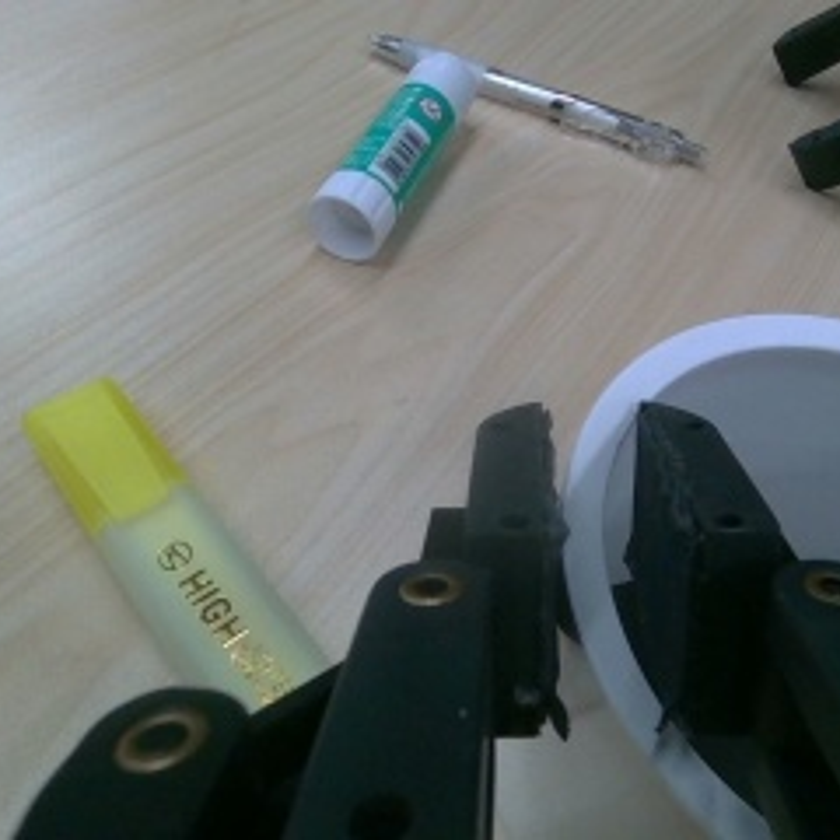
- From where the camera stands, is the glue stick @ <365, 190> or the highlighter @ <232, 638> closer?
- the highlighter
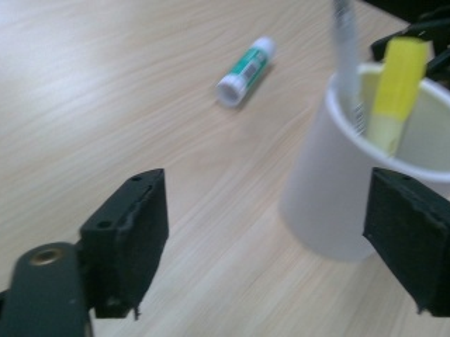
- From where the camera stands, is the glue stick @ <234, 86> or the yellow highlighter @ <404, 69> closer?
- the yellow highlighter
